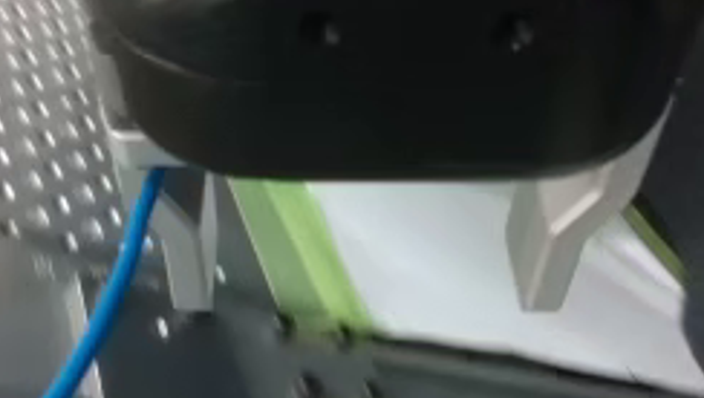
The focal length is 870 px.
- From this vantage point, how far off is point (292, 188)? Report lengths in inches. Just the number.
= 16.7
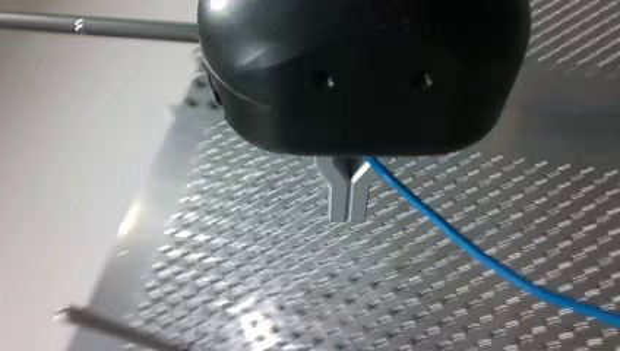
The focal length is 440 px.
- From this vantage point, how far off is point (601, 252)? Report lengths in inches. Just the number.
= 14.9
